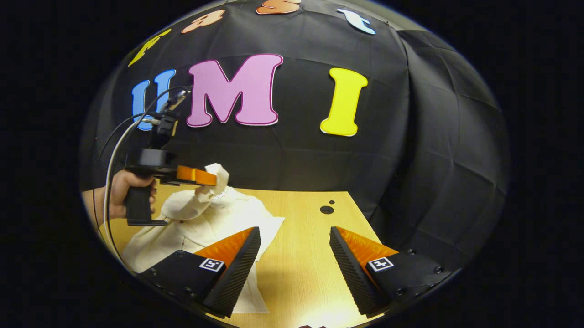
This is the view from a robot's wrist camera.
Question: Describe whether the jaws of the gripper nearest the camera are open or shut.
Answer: open

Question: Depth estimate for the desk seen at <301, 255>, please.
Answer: About 12.6 in.

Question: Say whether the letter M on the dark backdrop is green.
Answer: No, the letter M is pinkish purple.

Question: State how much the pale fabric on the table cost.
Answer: The photo can't show what the fabric cost, so I can't tell.

